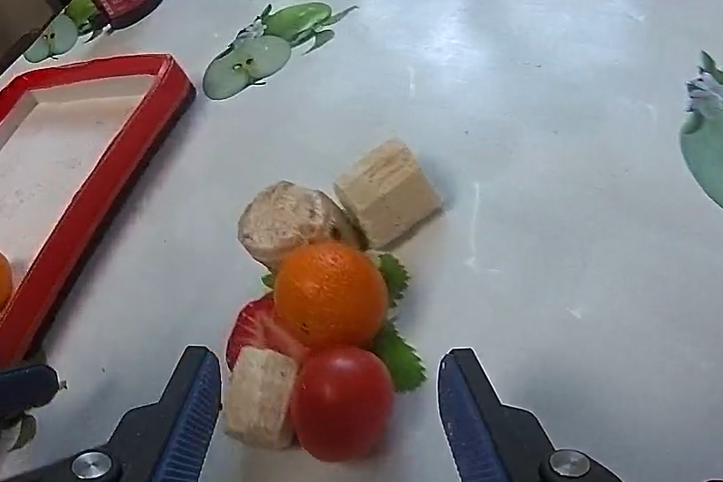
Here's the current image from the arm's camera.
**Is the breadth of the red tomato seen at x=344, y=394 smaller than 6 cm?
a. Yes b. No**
a

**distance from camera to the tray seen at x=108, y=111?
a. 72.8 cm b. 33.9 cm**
b

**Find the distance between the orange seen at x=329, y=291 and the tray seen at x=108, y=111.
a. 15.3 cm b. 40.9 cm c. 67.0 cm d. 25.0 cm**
d

